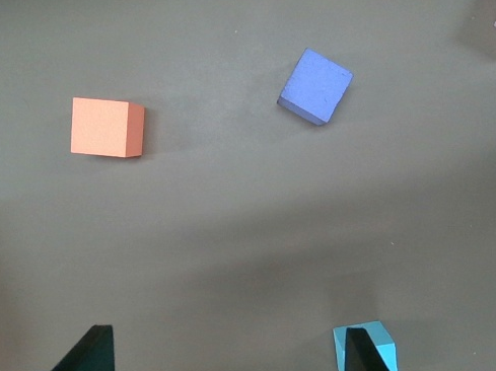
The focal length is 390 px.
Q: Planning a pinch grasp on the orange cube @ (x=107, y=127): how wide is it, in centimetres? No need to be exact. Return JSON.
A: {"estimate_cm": 8}
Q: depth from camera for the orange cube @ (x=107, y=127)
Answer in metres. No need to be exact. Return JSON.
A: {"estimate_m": 0.42}
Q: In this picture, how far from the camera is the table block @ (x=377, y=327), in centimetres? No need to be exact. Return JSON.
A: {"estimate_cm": 49}
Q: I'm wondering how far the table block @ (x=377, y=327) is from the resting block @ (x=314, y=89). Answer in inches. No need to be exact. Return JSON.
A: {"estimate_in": 12}
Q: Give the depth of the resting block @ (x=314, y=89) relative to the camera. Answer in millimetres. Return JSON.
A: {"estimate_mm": 416}
